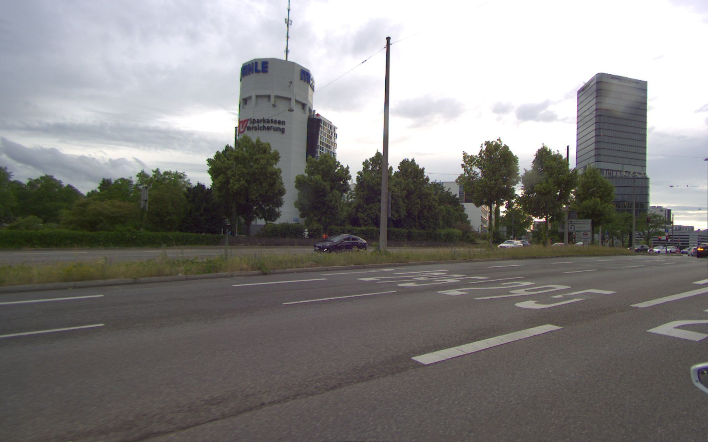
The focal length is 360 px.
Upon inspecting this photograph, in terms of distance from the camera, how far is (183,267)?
12122 mm

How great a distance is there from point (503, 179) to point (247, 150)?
983 inches

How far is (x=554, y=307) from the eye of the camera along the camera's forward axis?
23.3 feet

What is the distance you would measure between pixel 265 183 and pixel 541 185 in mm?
25370

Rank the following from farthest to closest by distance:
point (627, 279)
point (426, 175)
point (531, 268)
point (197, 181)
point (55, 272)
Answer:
point (426, 175) > point (197, 181) > point (531, 268) > point (627, 279) > point (55, 272)

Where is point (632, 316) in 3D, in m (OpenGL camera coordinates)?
(4.84, -1.56, -6.36)

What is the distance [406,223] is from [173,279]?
47.0 metres

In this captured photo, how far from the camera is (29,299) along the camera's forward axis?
25.5 ft

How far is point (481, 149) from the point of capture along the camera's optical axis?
28.7 m

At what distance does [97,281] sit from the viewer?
10.1 m

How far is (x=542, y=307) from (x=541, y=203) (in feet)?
96.9

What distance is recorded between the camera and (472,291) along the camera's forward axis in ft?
29.8

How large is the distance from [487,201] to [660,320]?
72.8 ft

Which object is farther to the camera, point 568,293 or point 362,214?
point 362,214

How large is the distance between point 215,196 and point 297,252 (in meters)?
22.6

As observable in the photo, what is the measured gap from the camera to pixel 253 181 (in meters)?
36.2

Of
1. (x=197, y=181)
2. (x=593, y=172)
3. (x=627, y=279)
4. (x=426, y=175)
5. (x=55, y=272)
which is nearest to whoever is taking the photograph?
(x=55, y=272)

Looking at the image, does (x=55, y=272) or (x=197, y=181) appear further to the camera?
(x=197, y=181)

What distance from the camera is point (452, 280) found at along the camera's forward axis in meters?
11.3

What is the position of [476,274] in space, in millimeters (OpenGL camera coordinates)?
(4252, -1758, -12912)

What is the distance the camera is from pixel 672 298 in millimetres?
8060

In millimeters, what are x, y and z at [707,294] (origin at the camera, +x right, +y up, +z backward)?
(8564, -1650, -8857)
